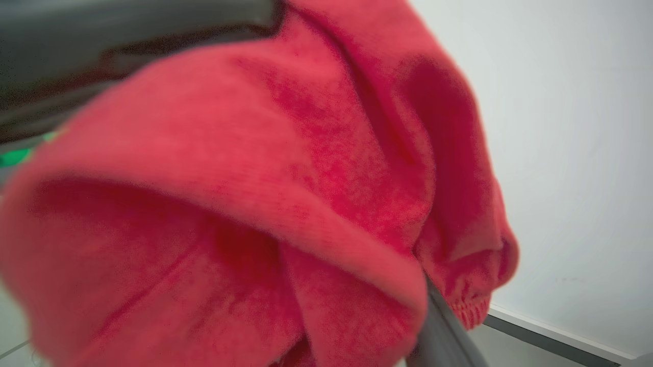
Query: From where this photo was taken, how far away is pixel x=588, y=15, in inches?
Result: Seen from the camera, pixel x=588, y=15 lies at a depth of 13.6 inches.
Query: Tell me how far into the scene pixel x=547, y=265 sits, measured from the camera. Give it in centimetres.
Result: From the viewpoint of this photo, pixel x=547, y=265 is 51.9 centimetres away.
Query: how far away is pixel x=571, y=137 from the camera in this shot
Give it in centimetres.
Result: From the lens, pixel x=571, y=137 is about 41.7 centimetres away.
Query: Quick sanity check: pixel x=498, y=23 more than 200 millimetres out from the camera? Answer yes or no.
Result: yes
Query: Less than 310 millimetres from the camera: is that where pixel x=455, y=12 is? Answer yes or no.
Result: no
